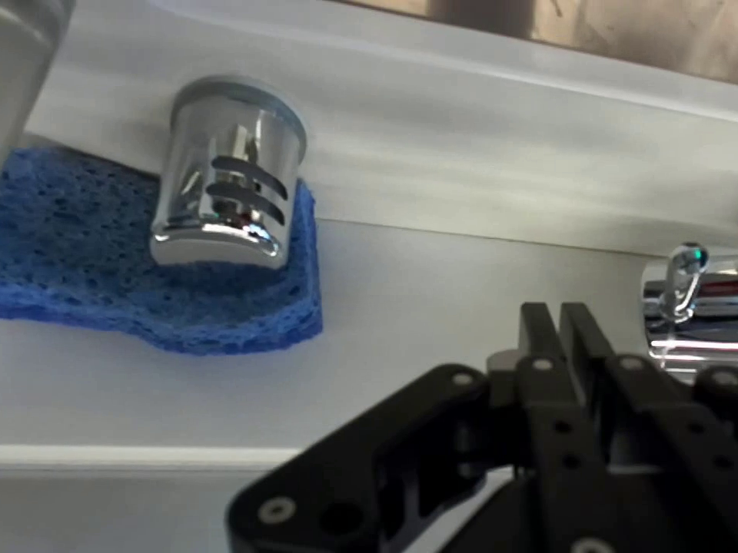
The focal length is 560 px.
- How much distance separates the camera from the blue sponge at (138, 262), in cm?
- ~18.7 centimetres
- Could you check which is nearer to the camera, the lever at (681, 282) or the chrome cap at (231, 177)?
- the chrome cap
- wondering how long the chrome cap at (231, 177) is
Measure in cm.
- ~5.9 centimetres
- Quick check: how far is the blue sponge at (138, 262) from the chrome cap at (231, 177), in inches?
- ~2.0 inches
